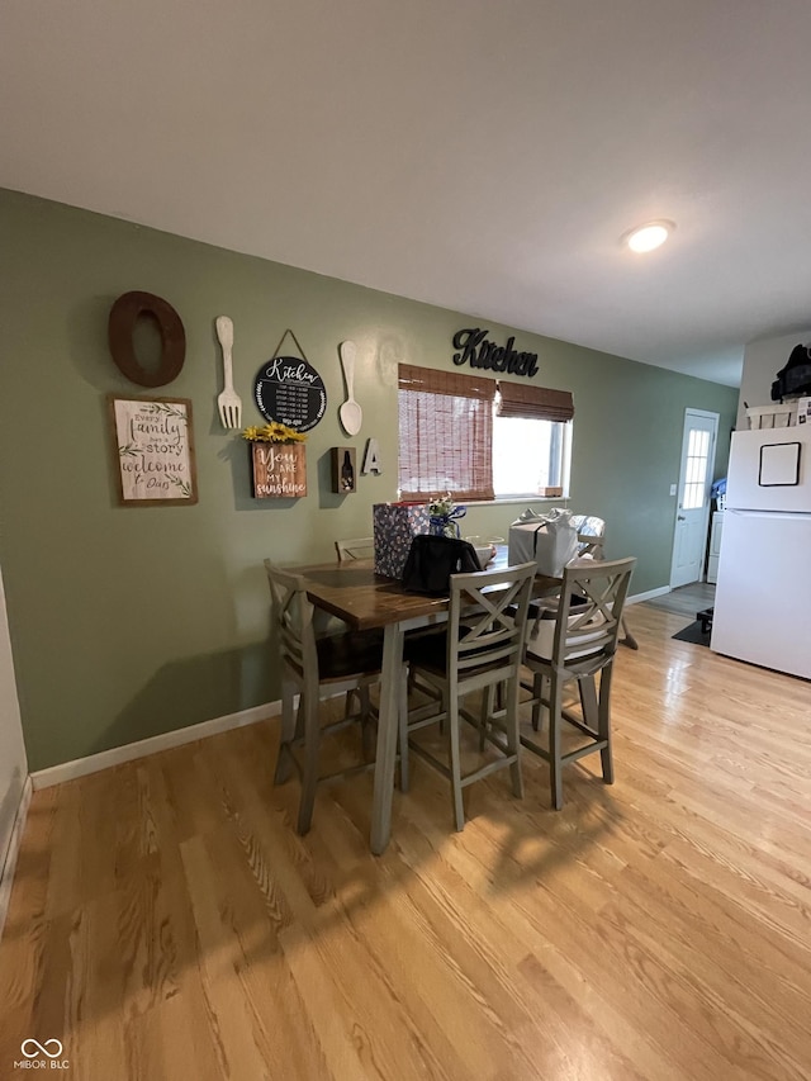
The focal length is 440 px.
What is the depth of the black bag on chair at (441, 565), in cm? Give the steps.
Edge pixels: (403, 567), (481, 567)
Physical size ≈ 29.1 cm
Apparent size = 481 - 403 = 78 px
Distance from the camera = focal length × physical size / apparent size = 440 × 29.1 / 78 = 164.2 cm
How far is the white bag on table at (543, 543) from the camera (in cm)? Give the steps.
Edge pixels: (508, 543), (578, 543)
Physical size ≈ 29.9 cm
Apparent size = 578 - 508 = 70 px
Distance from the camera = focal length × physical size / apparent size = 440 × 29.9 / 70 = 187.9 cm
